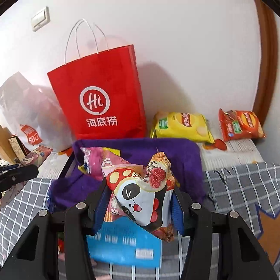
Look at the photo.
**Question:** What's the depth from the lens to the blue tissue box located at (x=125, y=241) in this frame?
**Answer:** Roughly 154 mm.

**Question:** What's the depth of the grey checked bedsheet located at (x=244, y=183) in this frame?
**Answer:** Roughly 239 mm.

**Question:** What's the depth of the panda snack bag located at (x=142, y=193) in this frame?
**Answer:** Roughly 82 mm.

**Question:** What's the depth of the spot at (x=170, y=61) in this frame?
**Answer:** Roughly 351 mm.

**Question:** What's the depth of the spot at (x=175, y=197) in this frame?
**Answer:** Roughly 86 mm.

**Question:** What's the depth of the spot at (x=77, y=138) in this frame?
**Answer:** Roughly 407 mm.

